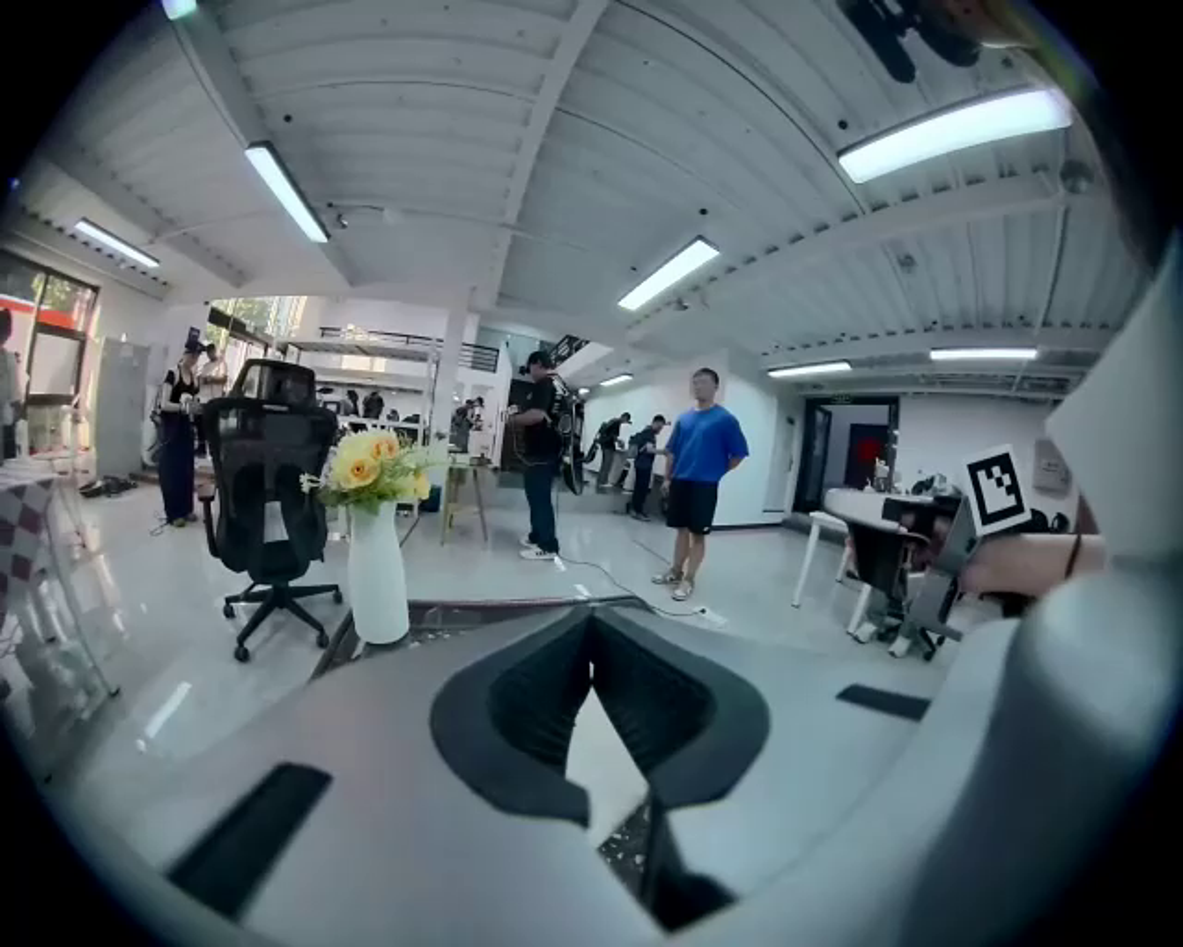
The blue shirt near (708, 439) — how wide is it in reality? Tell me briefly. Somewhere near 0.53 m.
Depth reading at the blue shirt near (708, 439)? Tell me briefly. I'd estimate 1.82 m.
